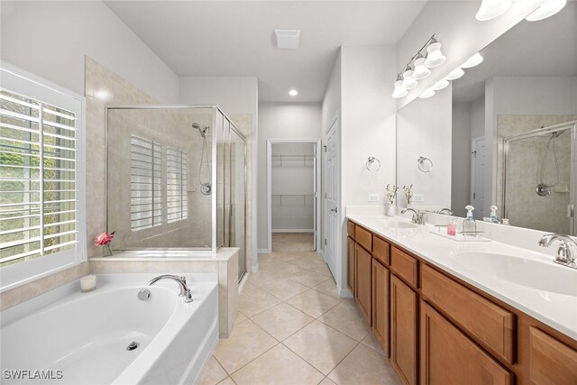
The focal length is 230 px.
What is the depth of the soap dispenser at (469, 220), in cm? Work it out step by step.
Endpoints: (469, 205), (469, 235)
Physical span ≈ 19.4 cm
Span in the image = 235 − 205 = 30 px
Depth = focal length × physical span ÷ span in the image = 230 × 19.4 ÷ 30 = 148.7 cm
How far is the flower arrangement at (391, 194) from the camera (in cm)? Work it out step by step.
Endpoints: (392, 185), (389, 204)
Physical span ≈ 20.6 cm
Span in the image = √((392 − 389)² + (204 − 185)²) = 19 px
Depth = focal length × physical span ÷ span in the image = 230 × 20.6 ÷ 19 = 249.4 cm
